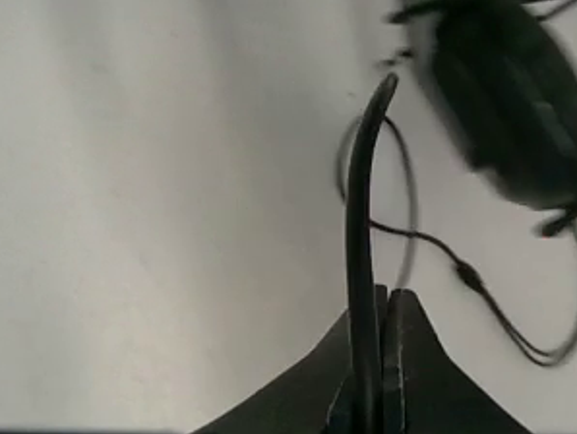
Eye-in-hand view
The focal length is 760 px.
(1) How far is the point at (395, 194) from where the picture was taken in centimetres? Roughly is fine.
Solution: Depth: 46 centimeters.
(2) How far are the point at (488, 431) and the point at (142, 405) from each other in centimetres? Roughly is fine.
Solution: I get 35 centimeters.
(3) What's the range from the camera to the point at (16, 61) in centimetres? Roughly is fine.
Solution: The point at (16, 61) sits about 41 centimeters away.
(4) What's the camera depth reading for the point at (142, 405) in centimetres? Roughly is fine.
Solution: 40 centimeters from the camera.
